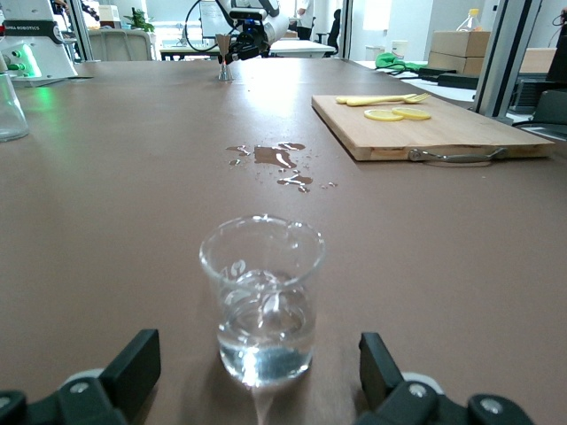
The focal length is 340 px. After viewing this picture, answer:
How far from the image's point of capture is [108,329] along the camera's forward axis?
0.567ft

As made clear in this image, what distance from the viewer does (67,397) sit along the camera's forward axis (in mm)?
98

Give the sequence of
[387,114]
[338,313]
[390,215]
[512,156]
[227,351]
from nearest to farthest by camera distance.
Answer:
1. [227,351]
2. [338,313]
3. [390,215]
4. [512,156]
5. [387,114]

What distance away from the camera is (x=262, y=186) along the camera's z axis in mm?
329

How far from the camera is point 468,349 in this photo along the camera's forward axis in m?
0.163

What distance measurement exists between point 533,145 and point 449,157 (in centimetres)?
10.9

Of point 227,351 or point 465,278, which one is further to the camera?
point 465,278

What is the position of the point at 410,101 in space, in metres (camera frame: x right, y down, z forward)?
(0.219, -0.197, 0.598)

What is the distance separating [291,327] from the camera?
0.570 ft

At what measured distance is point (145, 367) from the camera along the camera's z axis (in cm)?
13.3

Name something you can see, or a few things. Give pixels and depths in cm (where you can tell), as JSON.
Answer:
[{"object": "little clear liquid", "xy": [267, 340]}, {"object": "cup", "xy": [263, 297], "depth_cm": 19.3}]

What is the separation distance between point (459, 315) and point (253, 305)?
111 millimetres

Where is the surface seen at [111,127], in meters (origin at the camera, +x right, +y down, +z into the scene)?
(-0.271, -0.135, 0.528)

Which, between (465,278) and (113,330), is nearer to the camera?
(113,330)

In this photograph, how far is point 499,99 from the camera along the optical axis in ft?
1.772

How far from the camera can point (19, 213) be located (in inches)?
11.05

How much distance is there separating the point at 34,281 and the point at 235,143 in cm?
29.2

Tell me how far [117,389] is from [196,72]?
3.942 feet
